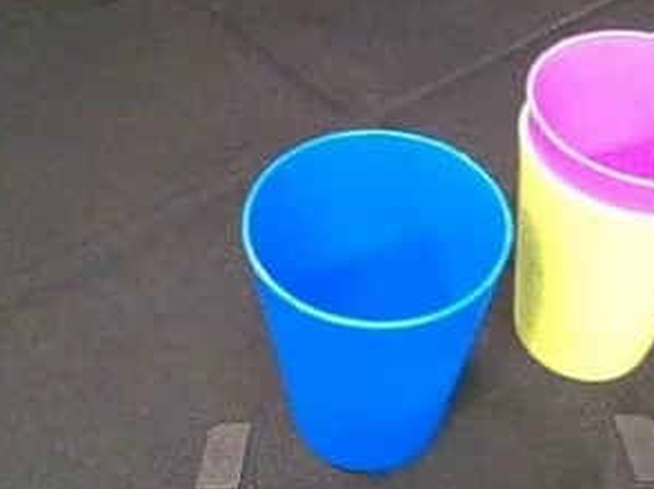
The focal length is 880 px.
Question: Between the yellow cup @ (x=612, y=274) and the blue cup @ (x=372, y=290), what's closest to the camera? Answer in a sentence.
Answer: That's the yellow cup.

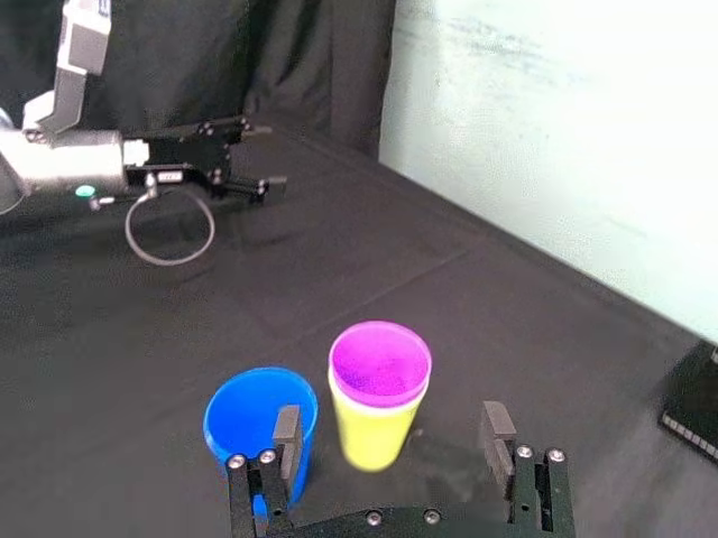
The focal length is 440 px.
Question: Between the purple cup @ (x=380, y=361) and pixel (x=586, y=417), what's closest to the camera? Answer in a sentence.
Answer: That's the purple cup @ (x=380, y=361).

